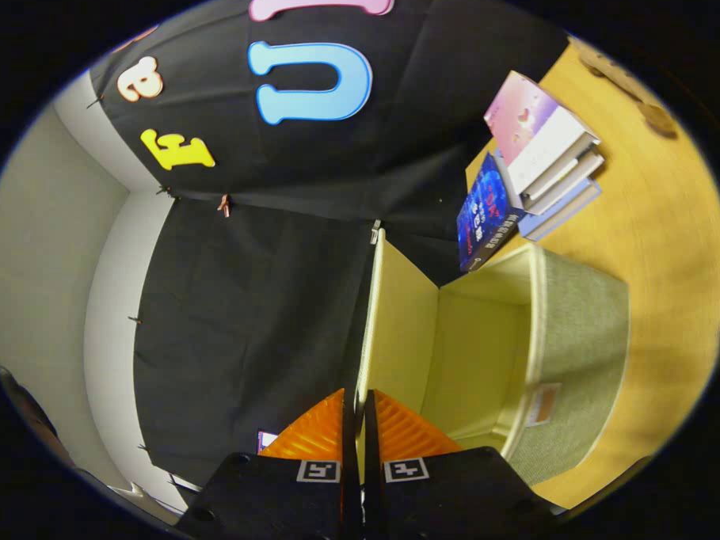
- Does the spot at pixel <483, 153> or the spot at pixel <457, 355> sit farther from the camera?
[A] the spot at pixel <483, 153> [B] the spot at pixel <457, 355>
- A
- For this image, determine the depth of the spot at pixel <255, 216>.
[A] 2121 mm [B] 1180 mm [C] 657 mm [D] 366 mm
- B
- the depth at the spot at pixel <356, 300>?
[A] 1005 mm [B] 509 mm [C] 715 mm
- A
